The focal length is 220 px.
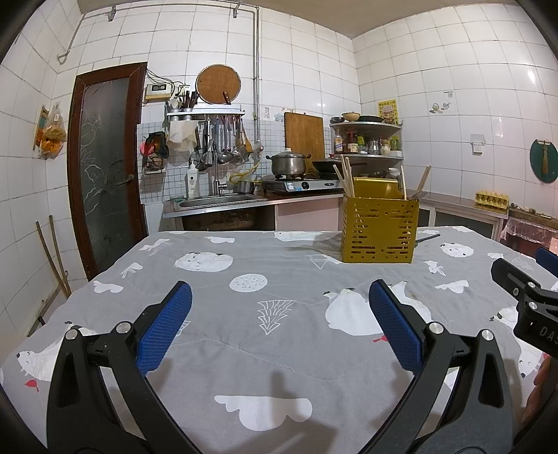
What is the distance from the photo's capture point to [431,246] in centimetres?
44.2

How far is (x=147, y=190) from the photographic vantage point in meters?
1.360

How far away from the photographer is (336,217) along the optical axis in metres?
1.554

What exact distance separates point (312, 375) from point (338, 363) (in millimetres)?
31

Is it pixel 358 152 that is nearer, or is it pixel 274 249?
pixel 274 249

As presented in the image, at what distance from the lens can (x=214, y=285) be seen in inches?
12.94

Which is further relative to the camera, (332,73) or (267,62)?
(332,73)

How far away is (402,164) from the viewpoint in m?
1.881

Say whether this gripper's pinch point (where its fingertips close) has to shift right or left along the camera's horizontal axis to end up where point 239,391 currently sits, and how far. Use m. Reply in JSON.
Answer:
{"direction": "left", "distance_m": 0.034}

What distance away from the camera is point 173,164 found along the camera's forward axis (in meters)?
1.415

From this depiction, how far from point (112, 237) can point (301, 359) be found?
172.4 centimetres

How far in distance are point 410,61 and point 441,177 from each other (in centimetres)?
123.8

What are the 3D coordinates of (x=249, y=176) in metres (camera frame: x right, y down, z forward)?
(-0.236, -0.363, 1.680)

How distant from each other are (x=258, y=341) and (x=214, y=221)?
1.007 meters

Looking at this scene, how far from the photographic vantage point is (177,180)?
1.454m

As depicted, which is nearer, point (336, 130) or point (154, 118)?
point (154, 118)

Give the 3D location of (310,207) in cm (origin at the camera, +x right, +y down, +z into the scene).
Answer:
(20.7, -9.6, 140.2)

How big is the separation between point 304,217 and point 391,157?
117.9 cm

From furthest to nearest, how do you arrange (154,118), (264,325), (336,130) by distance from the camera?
1. (336,130)
2. (154,118)
3. (264,325)

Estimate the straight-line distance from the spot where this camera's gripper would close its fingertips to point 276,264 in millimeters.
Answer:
281

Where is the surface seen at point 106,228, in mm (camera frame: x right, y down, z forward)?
(-1323, 48, 1266)

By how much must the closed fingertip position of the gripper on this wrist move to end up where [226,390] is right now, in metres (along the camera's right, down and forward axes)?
(-0.046, 0.114, 0.013)

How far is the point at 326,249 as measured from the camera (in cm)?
46.7

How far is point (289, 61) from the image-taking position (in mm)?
1654

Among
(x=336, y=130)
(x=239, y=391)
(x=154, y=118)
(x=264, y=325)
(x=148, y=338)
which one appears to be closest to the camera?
(x=148, y=338)

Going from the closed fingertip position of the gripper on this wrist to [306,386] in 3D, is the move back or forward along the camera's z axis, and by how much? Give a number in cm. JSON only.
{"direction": "forward", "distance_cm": 2.0}

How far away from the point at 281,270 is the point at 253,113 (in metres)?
1.588
